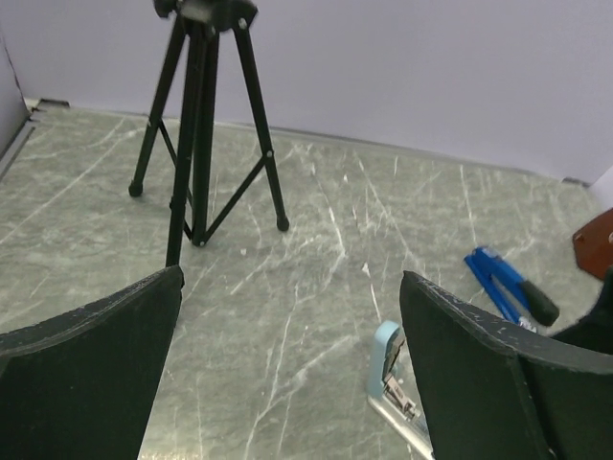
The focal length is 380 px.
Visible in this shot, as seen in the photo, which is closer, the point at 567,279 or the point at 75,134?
the point at 75,134

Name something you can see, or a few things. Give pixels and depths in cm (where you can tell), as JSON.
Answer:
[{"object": "tripod", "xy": [201, 125]}, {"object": "light-blue stapler", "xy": [388, 360], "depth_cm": 37.1}]

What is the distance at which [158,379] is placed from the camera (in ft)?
0.419

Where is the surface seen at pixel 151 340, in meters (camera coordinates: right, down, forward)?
(-0.050, 0.035, 0.121)

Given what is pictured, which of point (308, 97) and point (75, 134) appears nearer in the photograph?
point (75, 134)

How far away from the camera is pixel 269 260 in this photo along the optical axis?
0.515 metres

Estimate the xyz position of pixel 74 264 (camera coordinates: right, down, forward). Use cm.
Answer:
(-27.6, 3.8, 44.3)

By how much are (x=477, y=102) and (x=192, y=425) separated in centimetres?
71.5

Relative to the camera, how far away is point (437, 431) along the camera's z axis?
10.7 cm

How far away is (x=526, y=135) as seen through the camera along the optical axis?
780 mm

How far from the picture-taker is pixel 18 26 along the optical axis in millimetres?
551

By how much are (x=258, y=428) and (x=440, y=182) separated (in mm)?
556

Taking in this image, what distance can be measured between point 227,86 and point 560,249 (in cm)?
67.4

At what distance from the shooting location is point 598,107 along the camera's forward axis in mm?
736

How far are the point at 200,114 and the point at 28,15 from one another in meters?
0.421

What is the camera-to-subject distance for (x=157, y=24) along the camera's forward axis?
56.1cm

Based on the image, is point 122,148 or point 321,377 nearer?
point 321,377

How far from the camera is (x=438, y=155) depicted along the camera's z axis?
0.795 meters
